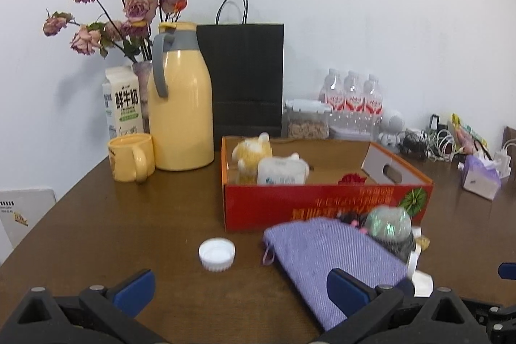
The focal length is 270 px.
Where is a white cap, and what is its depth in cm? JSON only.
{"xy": [216, 252], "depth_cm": 30.0}
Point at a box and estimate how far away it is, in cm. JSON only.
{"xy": [330, 192], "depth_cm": 33.9}
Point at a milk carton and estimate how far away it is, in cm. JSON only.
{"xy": [121, 82], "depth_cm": 53.6}
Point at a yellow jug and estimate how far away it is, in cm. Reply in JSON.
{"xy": [180, 105], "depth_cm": 49.6}
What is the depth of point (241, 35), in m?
0.557
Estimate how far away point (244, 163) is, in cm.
38.5
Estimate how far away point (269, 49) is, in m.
0.566
